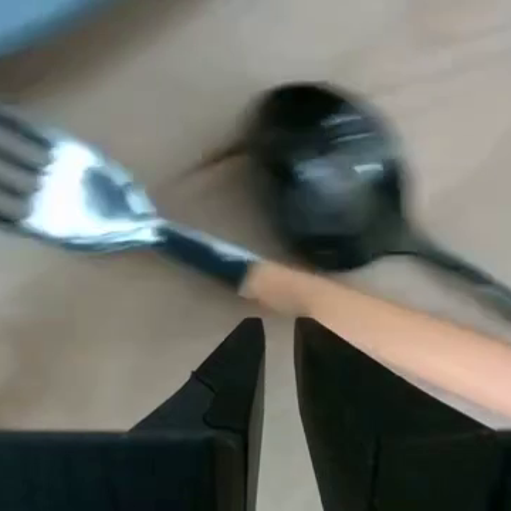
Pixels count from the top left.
Q: Does the extended centerline of the gripper come within 30 mm of the dark spoon? Reply YES or NO.
A: NO
Q: how much further does the gripper need to advance to be level with the dark spoon
In millimeters, please.
A: 10
